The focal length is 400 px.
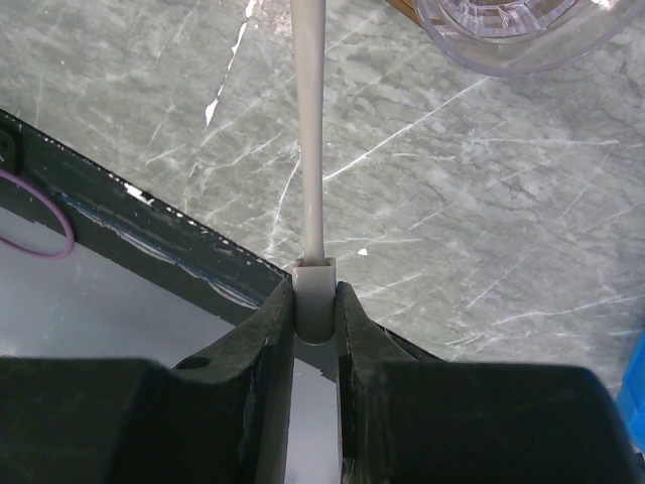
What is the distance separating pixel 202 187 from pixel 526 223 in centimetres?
28.1

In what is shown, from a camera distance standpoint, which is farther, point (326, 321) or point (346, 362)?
point (326, 321)

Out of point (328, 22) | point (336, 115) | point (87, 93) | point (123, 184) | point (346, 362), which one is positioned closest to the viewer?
point (346, 362)

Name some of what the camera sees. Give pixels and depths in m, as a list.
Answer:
- toothbrush (310, 151): 0.126 m

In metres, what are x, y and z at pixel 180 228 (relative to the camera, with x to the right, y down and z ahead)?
(-0.150, -0.012, 0.400)

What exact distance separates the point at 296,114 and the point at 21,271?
17.39 inches

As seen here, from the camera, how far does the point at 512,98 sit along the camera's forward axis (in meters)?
0.26

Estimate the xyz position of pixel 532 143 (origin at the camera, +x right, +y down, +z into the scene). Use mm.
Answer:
(143, -68, 278)

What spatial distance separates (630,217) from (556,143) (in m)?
0.09

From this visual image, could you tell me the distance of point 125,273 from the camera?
0.46 metres

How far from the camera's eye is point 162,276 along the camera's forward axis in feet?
1.47

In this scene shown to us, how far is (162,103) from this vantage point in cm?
32.0

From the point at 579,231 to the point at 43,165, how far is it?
0.49m

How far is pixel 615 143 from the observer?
0.27 m

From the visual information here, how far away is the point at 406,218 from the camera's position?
0.34 meters

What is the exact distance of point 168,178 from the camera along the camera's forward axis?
0.37 meters

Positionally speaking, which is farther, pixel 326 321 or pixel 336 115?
pixel 336 115

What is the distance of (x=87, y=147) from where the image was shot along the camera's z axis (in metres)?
0.36
